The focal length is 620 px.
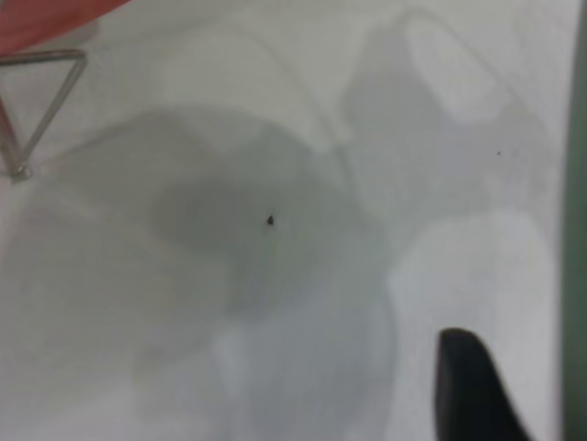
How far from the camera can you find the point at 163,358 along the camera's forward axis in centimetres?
25.5

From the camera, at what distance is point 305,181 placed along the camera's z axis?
0.321m

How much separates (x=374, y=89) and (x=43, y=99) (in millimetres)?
191

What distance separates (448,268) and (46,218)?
0.235 metres

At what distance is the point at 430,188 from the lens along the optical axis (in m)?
0.383

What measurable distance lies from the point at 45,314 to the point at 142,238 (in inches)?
1.90

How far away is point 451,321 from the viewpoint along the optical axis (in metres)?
0.371

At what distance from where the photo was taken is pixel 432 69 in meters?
0.407

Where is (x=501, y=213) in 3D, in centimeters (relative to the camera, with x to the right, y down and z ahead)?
(14.2, -0.5, 42.5)

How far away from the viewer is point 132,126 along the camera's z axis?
0.268m

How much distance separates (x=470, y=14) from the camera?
449mm

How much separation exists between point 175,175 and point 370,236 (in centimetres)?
11.9

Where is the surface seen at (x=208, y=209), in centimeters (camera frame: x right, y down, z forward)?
(-3.8, -0.5, 28.3)

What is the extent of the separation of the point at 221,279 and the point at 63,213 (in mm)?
72

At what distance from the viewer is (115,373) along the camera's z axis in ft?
0.795

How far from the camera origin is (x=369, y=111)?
36.3 centimetres

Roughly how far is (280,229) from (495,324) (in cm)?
17.5

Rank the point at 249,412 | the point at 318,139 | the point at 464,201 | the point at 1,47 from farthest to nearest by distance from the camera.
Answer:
the point at 464,201 > the point at 318,139 > the point at 249,412 > the point at 1,47

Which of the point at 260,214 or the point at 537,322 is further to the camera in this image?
the point at 537,322

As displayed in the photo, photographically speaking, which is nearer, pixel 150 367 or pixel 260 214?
pixel 150 367

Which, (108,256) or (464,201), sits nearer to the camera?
(108,256)

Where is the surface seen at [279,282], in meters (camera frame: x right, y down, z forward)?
(-0.007, 0.030, 0.298)

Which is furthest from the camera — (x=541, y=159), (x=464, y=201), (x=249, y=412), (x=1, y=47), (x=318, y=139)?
(x=541, y=159)
